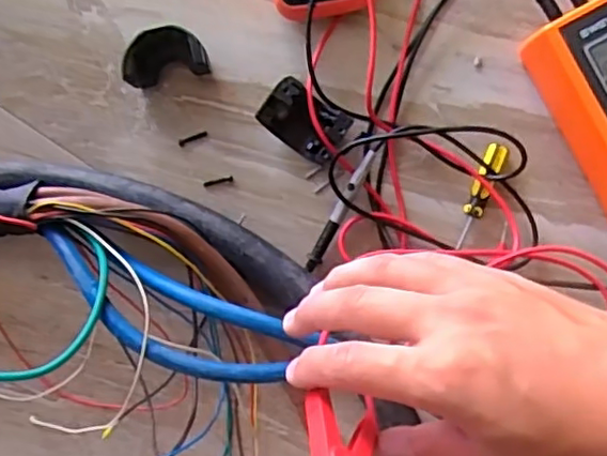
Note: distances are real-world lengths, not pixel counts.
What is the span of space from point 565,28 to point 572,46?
0.012m

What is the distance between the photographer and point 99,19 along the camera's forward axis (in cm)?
49.9

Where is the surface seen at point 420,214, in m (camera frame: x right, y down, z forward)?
(0.085, -0.010, 0.489)

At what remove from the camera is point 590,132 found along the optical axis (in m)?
0.436

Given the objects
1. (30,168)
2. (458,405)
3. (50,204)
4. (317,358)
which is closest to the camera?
(458,405)

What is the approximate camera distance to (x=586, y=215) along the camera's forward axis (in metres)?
0.487

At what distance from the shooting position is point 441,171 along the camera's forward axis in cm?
48.9

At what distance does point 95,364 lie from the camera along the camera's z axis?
19.32 inches

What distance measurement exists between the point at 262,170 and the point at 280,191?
0.020 metres

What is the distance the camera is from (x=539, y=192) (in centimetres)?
48.7

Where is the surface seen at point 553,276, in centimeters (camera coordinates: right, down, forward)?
(17.9, 3.5, 48.8)

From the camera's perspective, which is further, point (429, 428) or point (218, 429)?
point (218, 429)

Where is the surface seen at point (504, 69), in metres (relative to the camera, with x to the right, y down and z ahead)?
(0.145, -0.114, 0.487)

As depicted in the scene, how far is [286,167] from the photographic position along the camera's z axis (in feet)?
1.615

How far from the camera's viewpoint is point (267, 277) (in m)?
0.456

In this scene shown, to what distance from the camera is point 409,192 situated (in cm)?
48.9

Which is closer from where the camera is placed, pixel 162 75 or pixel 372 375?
pixel 372 375

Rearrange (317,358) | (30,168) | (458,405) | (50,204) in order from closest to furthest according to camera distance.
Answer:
(458,405) → (317,358) → (50,204) → (30,168)

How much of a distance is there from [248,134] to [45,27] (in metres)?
0.178

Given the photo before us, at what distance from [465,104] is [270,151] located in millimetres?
144

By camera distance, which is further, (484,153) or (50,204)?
(484,153)

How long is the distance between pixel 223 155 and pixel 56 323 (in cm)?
18.0

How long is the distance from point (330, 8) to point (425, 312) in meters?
0.269
